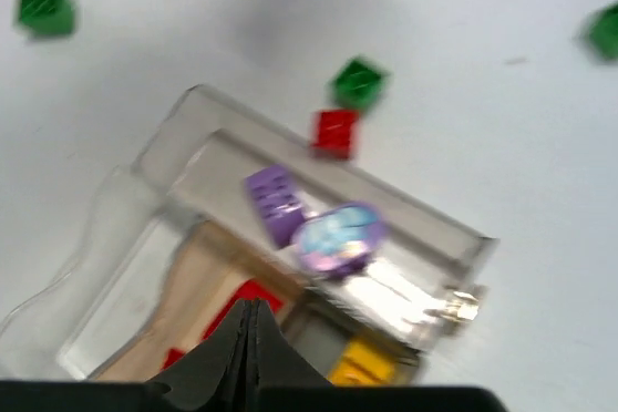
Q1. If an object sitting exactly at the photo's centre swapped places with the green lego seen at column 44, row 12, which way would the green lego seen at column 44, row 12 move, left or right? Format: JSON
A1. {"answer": "right"}

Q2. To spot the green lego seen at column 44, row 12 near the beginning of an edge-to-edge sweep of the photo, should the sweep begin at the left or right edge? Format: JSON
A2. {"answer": "left"}

